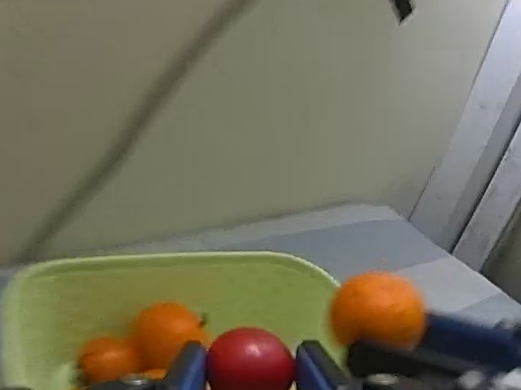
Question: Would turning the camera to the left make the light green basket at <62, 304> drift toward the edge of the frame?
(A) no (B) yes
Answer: A

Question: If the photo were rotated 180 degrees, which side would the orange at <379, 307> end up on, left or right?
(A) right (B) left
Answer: B

